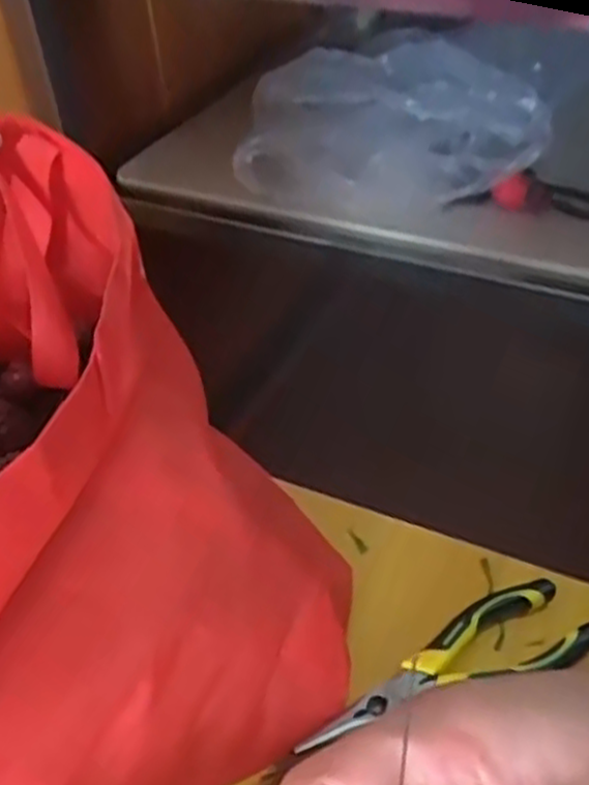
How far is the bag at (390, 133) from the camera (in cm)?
65.7
